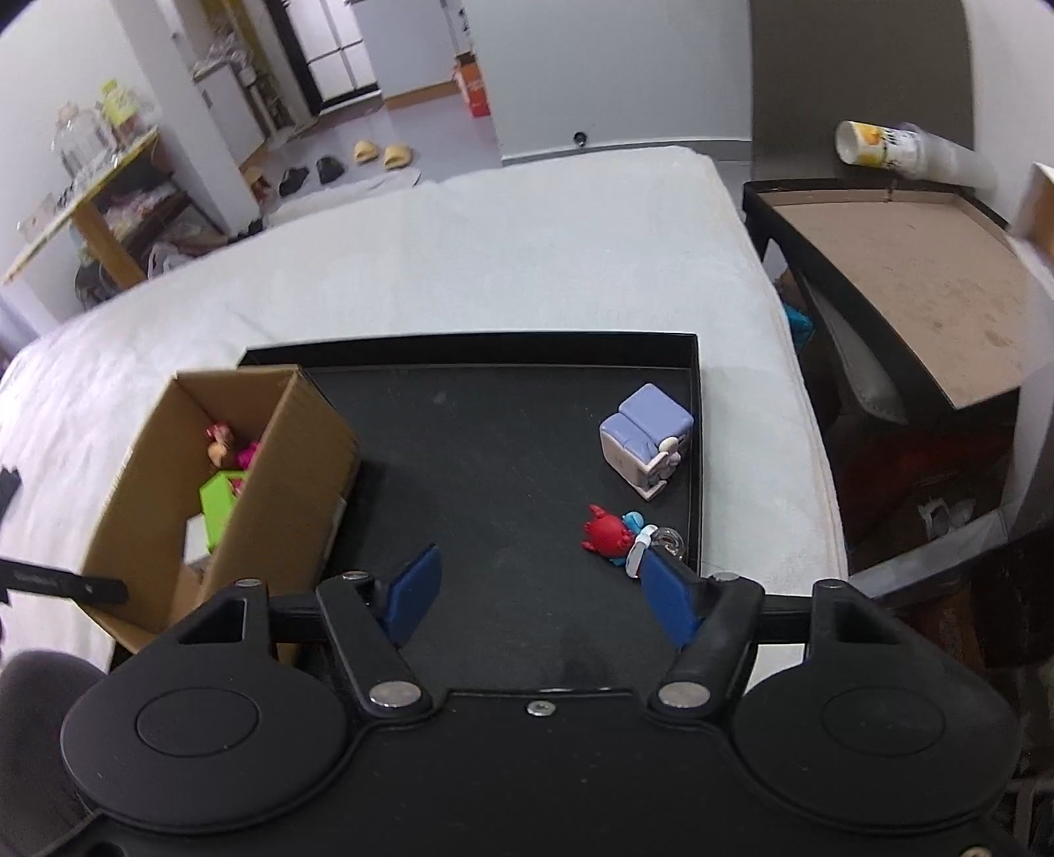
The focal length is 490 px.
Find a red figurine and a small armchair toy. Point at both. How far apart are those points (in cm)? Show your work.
Red figurine: at (609, 536), depth ≈ 25.1 cm
Small armchair toy: at (645, 438), depth ≈ 26.0 cm
Gap across the image ≈ 5.5 cm
Depth gap = 26.0 − 25.1 = 0.9 cm
Distance = √(gap across the image² + depth gap²) = √(5.5² + 0.9²) = 5.6 cm
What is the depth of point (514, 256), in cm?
43.8
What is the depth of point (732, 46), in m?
0.981
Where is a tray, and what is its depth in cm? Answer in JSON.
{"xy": [485, 462], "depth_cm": 31.7}
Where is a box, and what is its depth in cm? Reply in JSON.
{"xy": [276, 540], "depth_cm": 23.5}
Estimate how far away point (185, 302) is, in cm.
56.3
